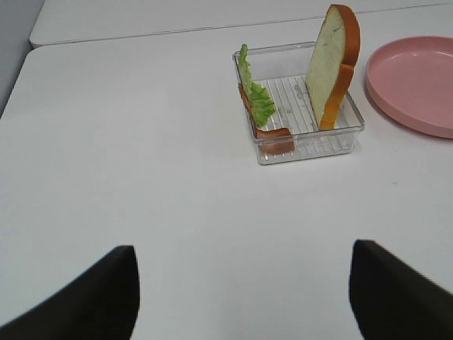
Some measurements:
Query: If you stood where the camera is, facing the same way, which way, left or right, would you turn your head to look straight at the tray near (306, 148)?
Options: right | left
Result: right
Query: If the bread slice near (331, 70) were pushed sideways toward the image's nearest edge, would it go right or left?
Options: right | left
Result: right
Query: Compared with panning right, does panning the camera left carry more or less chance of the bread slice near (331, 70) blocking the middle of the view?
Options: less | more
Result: less
